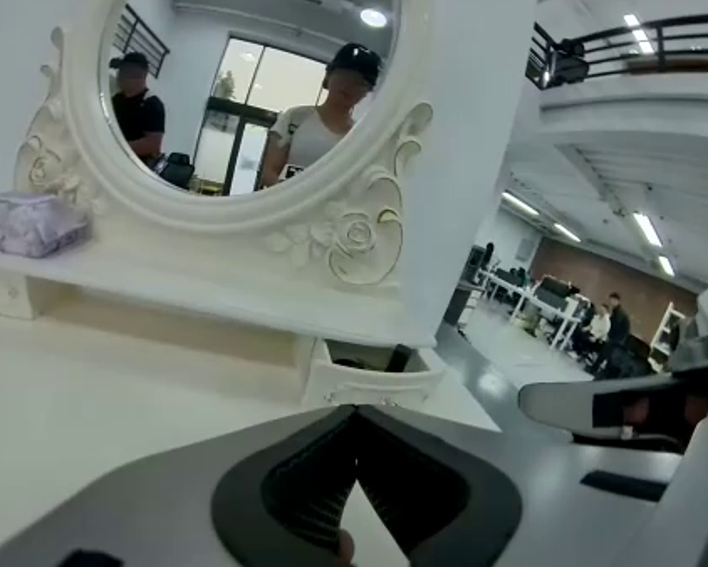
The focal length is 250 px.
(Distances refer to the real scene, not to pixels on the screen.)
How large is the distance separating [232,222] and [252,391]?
220 millimetres

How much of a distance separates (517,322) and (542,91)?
3924mm

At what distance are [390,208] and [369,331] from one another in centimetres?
19.2

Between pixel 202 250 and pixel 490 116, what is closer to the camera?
pixel 202 250

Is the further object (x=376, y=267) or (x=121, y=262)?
(x=376, y=267)

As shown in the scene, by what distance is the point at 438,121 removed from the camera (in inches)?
14.71

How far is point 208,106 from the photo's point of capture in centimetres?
310.9

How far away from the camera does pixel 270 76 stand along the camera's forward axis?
317.7cm

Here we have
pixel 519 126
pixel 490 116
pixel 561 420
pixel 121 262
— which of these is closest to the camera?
pixel 561 420

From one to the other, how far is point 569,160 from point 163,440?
399.7 cm

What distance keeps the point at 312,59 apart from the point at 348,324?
15.239ft

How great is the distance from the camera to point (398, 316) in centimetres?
38.1

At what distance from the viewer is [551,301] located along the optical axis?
12.917 ft

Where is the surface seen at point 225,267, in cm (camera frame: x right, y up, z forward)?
(-18.7, 2.3, 34.7)

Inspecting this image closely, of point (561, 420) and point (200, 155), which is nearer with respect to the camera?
point (561, 420)

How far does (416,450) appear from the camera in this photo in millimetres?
66

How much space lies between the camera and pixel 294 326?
10.82 inches

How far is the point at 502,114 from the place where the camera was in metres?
0.41

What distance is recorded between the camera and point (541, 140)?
223.2 centimetres

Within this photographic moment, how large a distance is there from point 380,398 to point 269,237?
0.853 feet

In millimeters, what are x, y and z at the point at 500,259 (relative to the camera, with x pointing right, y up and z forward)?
(2699, 448, 4285)

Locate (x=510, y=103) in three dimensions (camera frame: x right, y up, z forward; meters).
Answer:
(0.319, 0.367, 0.403)

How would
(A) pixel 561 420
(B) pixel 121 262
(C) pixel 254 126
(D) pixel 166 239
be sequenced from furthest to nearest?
(C) pixel 254 126
(D) pixel 166 239
(B) pixel 121 262
(A) pixel 561 420
